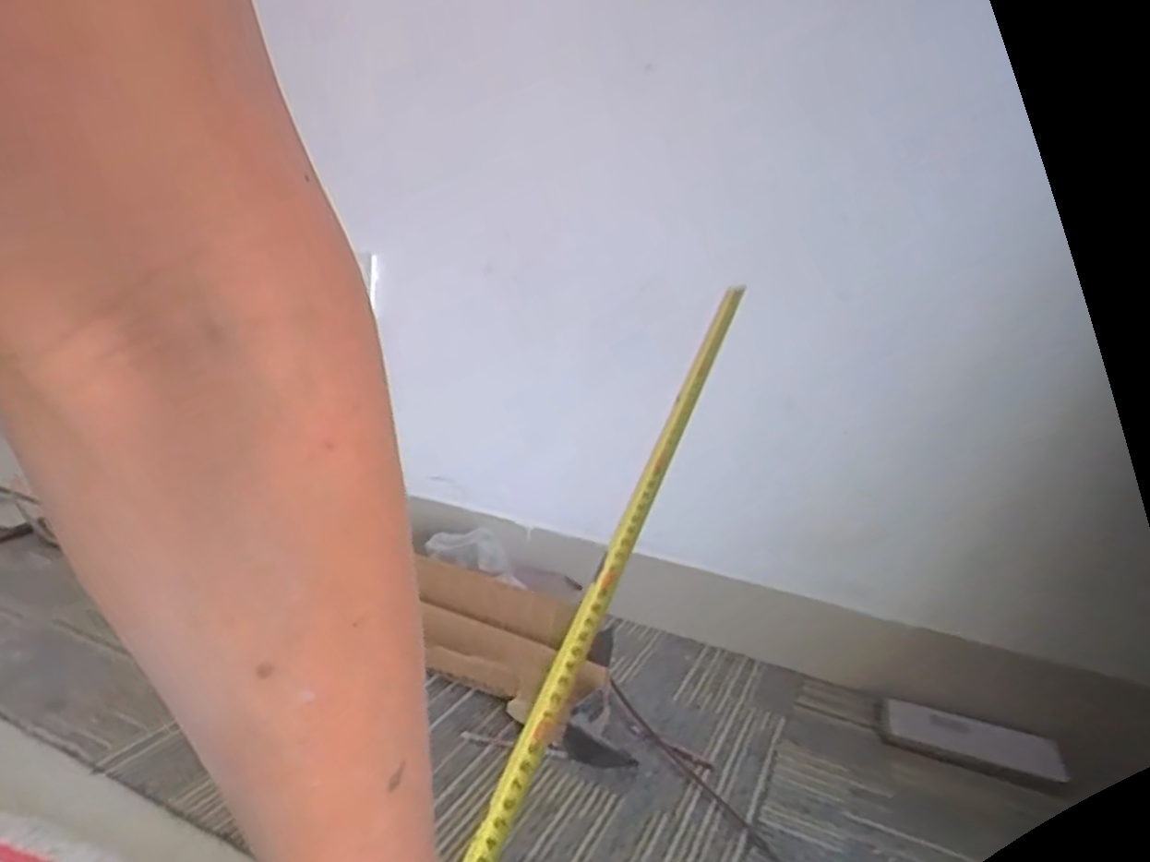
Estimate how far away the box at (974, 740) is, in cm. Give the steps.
Edge pixels: (880, 719), (1065, 767)
True size ≈ 18.4 cm
Apparent size = √((1065 − 880)² + (767 − 719)²) = 191 px
Focal length ≈ 730 px
Depth = focal length × true size / apparent size = 730 × 18.4 / 191 = 70.3 cm
